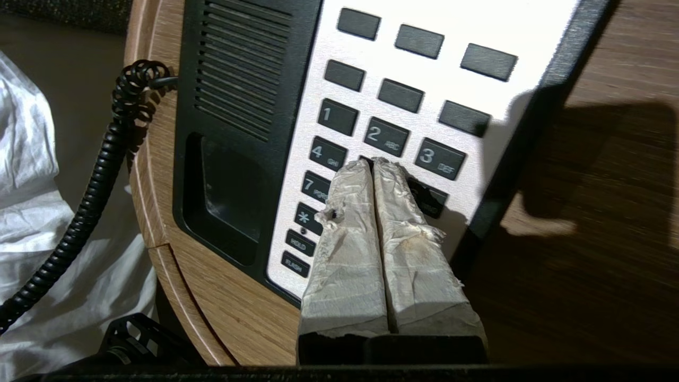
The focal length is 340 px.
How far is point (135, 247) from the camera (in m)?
0.618
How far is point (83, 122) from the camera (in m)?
0.479
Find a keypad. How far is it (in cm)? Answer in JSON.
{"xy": [385, 136], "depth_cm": 11.8}
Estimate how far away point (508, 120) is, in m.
0.101
